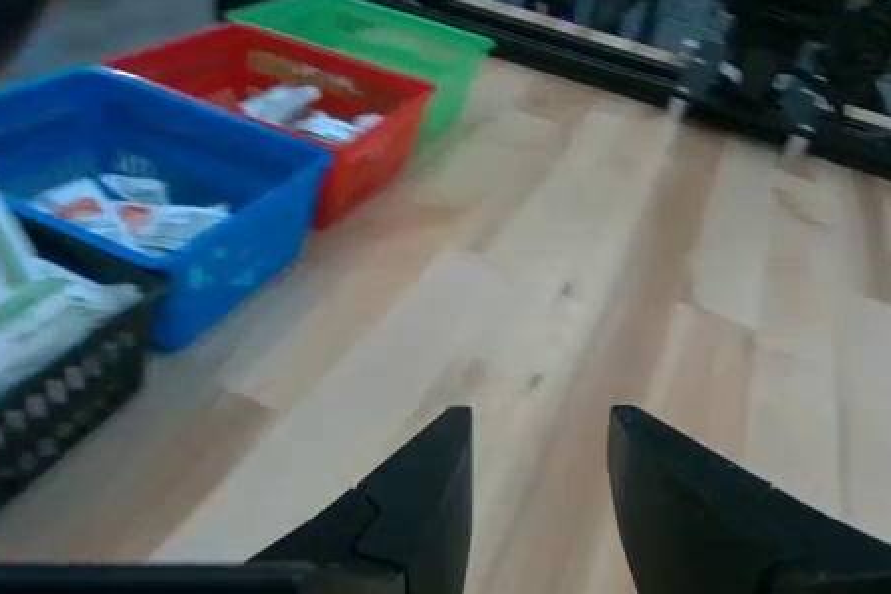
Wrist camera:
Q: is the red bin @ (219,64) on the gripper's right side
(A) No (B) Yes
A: (A) No
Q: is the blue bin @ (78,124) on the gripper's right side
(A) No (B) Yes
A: (A) No
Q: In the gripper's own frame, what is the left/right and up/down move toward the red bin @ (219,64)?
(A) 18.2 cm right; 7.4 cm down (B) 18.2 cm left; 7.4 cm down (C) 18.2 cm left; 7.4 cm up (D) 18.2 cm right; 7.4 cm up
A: (C) 18.2 cm left; 7.4 cm up
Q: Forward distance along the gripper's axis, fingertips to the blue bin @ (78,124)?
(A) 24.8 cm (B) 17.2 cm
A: (A) 24.8 cm
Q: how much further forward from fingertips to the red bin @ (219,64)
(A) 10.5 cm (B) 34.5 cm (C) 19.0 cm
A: (B) 34.5 cm
